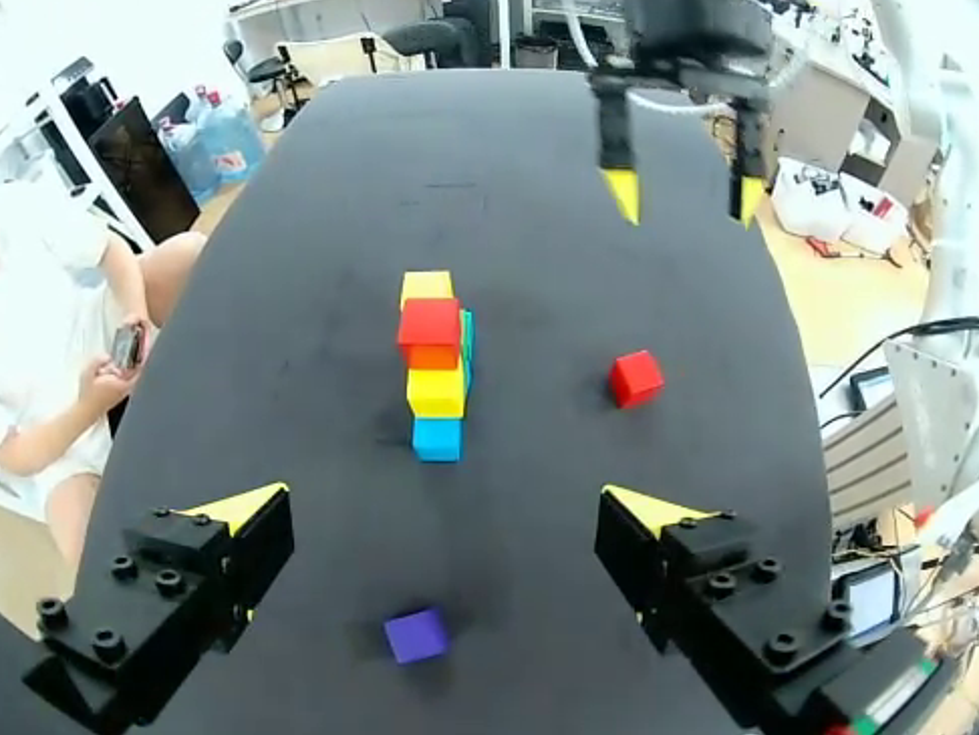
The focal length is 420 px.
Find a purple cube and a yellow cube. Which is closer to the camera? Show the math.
Purple cube: at (415, 635), depth ~ 21.2 cm
Yellow cube: at (434, 389), depth ~ 23.7 cm
Compare the depths: 21.2 < 23.7
Closer to the camera: purple cube
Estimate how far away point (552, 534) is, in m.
0.264
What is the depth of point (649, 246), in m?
0.394
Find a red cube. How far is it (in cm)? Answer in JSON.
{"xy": [635, 373], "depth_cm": 29.2}
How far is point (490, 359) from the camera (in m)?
0.345
